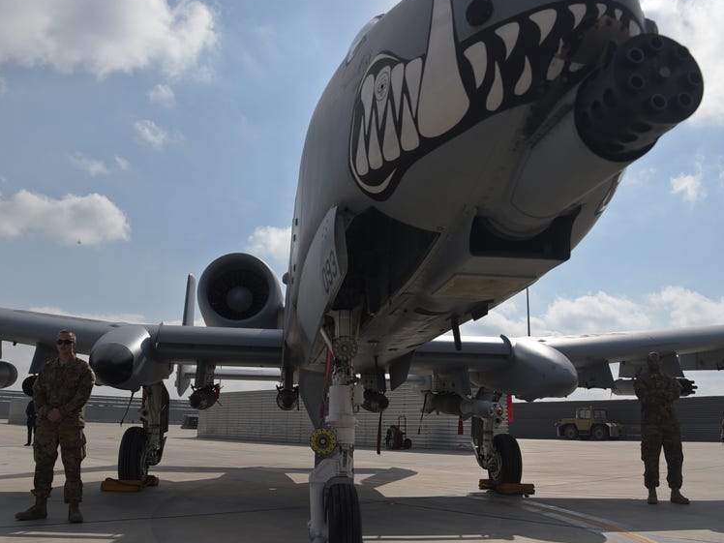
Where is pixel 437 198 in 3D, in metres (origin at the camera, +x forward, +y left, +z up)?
(4.00, -0.49, 0.47)

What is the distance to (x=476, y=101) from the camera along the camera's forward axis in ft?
10.8

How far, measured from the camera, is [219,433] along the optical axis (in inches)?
1564

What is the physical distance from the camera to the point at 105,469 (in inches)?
542

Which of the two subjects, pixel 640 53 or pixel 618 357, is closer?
pixel 640 53

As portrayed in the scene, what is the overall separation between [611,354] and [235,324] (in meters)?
6.43

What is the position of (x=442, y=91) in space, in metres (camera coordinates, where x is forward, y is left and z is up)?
(3.41, -0.45, 1.00)

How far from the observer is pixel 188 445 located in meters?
26.5

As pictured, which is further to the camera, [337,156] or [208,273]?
[208,273]

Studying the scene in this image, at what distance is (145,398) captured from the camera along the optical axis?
32.7ft

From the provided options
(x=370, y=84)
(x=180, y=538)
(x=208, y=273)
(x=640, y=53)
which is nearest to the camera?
(x=640, y=53)

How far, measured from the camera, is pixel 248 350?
31.3 ft

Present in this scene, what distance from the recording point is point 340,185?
4695 mm

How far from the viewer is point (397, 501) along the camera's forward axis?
8527mm

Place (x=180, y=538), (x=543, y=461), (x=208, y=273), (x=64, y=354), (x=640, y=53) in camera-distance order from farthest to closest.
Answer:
(x=543, y=461) → (x=208, y=273) → (x=64, y=354) → (x=180, y=538) → (x=640, y=53)

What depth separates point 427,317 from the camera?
5582 millimetres

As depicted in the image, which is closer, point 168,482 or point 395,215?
point 395,215

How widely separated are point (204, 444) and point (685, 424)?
31337 mm

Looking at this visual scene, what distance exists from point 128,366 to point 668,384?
7.17 meters

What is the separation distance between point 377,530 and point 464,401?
4.72 m

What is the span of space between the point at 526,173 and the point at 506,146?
0.21 meters

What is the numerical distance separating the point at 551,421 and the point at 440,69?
4617 centimetres

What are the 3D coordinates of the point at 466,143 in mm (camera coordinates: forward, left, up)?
(3534, -600, 738)
